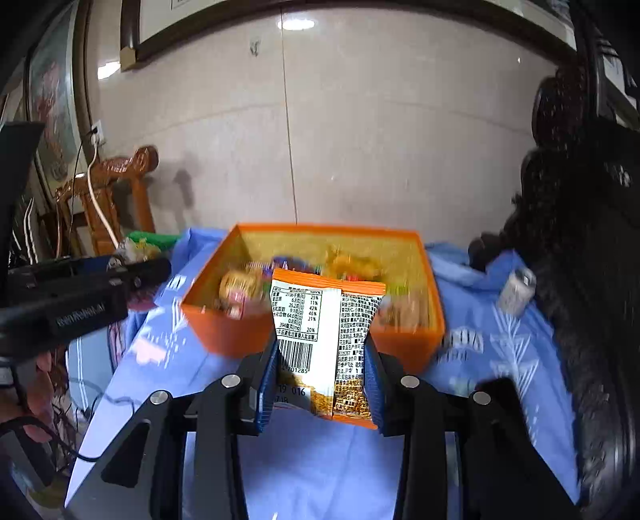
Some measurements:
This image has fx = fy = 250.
[INFO] the spot at pixel (267,135) distance to camera (m): 0.44
[INFO] which nearer the spot at pixel (273,80) vs the spot at pixel (378,195): spot at pixel (273,80)
[INFO] nearer the camera, the spot at pixel (183,218) or the spot at pixel (303,99): spot at pixel (303,99)
[INFO] the spot at pixel (310,186) depth (m): 0.50
[INFO] camera depth of the spot at pixel (265,113) (m): 0.40
[INFO] real distance the spot at pixel (303,99) to the spot at pixel (378,195) (m): 0.24
[INFO] estimated 3D distance, the spot at pixel (265,113) to the spot at pixel (267,135) (m): 0.05
